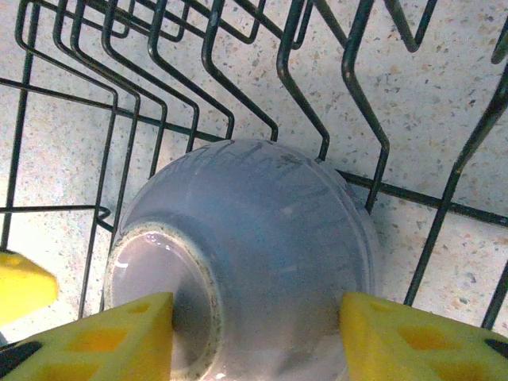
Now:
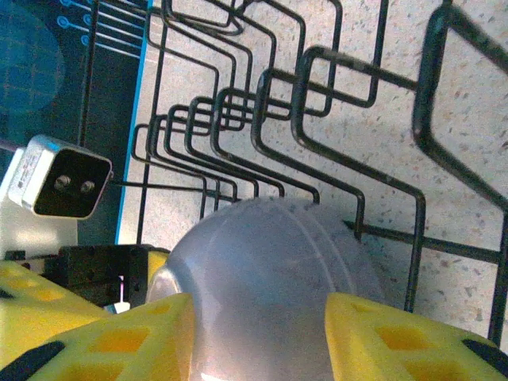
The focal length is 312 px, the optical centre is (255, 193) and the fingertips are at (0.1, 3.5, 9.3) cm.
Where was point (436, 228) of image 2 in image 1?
[399, 170]
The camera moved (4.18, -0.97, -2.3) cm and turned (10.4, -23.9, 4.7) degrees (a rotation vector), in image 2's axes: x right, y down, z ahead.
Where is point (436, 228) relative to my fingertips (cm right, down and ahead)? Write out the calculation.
Same point in image 1: (399, 170)
Lens distortion: small
Corrected for the turn = (399, 170) rotated by (-10.4, 23.9, -4.7) degrees = (608, 207)
Shift in x = 608 - 436 = 172 px
Pixels from centre = 608 - 255 = 353 px
Depth = (focal length * move right - pixels from centre * move ahead) / shift = (312 * 4.18 - 353 * (-2.3)) / 172 = (1304.16 - (-811.9)) / 172 = 2116.06 / 172 = 12.3 cm
Right of the camera ~ 7.3 cm
Down from the camera ~ 1.4 cm
From the fingertips = (right, down, depth) - fingertips = (7.3, 1.4, 12.3) - (0.1, 3.5, 9.3) = (7.2, -2.1, 3.0) cm
Between the fingers? no
